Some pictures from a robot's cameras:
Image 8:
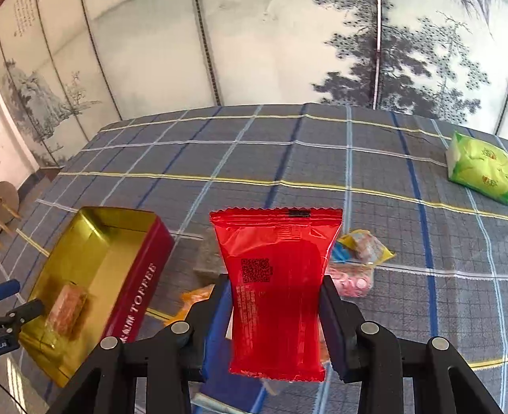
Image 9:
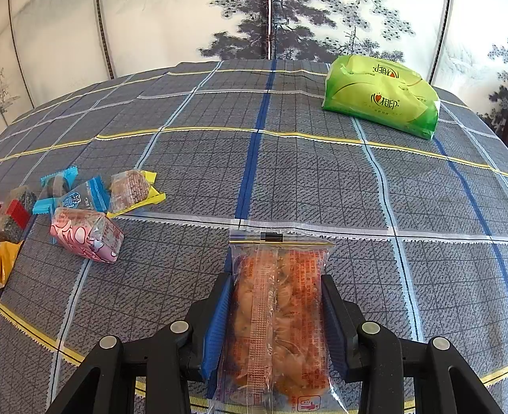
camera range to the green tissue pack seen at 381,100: 21.5 cm
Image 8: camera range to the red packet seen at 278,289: 10.5 cm
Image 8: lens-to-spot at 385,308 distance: 20.0 cm
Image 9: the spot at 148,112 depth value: 28.2 cm
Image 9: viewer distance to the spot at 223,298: 9.8 cm
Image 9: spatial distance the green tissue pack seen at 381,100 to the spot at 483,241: 17.1 cm
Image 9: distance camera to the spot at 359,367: 5.8 cm
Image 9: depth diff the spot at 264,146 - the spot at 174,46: -32.3 cm
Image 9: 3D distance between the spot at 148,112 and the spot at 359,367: 32.9 cm
